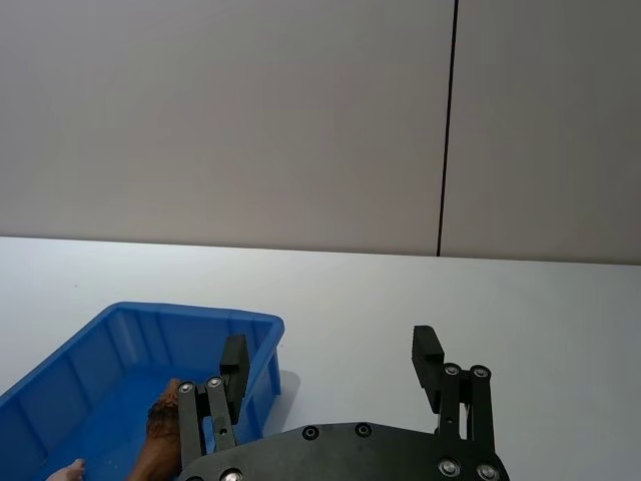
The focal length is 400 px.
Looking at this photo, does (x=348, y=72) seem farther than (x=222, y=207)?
No

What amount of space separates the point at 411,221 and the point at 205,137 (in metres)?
0.319

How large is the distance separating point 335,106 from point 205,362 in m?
0.348

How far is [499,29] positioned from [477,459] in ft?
1.551

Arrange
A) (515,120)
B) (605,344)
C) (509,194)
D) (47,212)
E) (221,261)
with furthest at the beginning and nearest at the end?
(47,212) → (221,261) → (509,194) → (515,120) → (605,344)

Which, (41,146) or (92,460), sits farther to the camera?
(41,146)

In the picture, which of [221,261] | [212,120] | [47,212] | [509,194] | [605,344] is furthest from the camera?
[47,212]

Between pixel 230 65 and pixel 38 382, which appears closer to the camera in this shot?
pixel 38 382

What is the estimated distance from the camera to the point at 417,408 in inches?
13.34

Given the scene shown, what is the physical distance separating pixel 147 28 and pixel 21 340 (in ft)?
1.378

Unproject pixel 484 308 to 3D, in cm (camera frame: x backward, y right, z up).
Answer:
(-45.3, 19.1, -7.7)

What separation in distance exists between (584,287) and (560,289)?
0.094 feet

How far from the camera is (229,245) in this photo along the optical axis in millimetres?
645

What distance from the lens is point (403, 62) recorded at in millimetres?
475

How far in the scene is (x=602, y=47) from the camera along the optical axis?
41.9 centimetres

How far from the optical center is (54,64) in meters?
0.564

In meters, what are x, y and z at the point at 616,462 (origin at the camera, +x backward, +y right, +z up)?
(-0.285, 0.216, -0.161)

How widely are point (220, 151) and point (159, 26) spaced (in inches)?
6.95

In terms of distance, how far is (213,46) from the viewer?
1.681 ft

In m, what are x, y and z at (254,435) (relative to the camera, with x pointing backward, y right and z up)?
(-0.305, -0.050, -0.151)

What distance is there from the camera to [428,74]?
47.4 centimetres

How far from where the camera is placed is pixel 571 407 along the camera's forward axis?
0.327 m

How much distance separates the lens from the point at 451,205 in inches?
21.12
